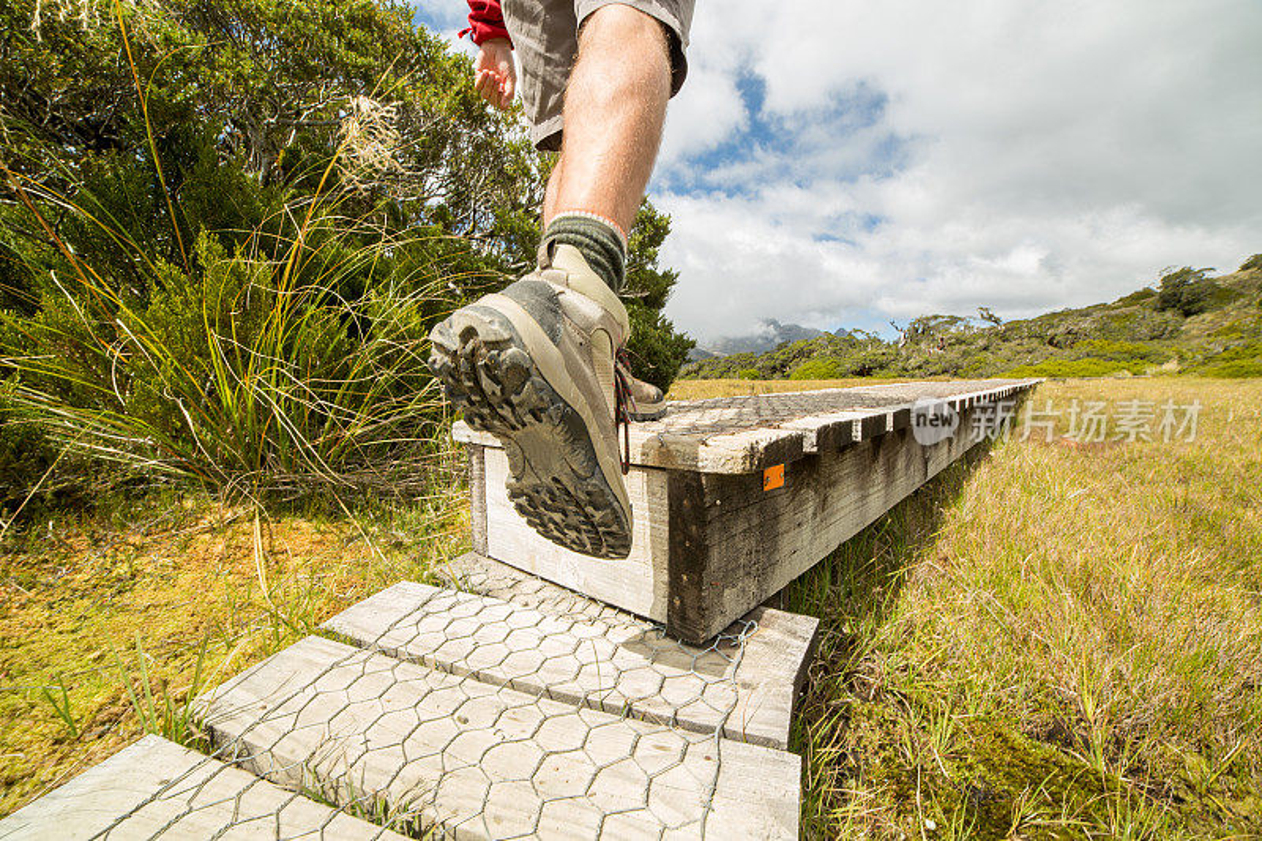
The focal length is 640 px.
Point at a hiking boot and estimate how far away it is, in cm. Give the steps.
Location: (549, 396)
Edges: (521, 280), (593, 554)
Apparent size = sqrt((593 - 521)^2 + (554 - 280)^2) = 283 px
Real size ≈ 27.0 cm
Distance from the camera = focal length * real size / apparent size = 640 * 27.0 / 283 = 61.1 cm
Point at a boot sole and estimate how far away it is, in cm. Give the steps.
Location: (530, 431)
Edges: (455, 314), (612, 557)
Apparent size = sqrt((612 - 455)^2 + (557 - 314)^2) = 289 px
Real size ≈ 27.0 cm
Distance from the camera = focal length * real size / apparent size = 640 * 27.0 / 289 = 59.8 cm
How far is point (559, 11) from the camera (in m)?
0.961
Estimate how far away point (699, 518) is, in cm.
70.6
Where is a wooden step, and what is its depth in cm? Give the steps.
Location: (598, 658)
Edges: (328, 620), (792, 687)
Apparent size = sqrt((792 - 328)^2 + (687 - 620)^2) = 469 px
Real size ≈ 54.2 cm
Distance from the camera = focal length * real size / apparent size = 640 * 54.2 / 469 = 74.0 cm
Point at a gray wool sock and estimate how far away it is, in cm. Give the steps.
Location: (592, 245)
Edges: (557, 216), (625, 272)
Apparent size = sqrt((625 - 557)^2 + (272 - 216)^2) = 88 px
Real size ≈ 8.9 cm
Distance from the camera = focal length * real size / apparent size = 640 * 8.9 / 88 = 64.7 cm
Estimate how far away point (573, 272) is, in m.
0.640
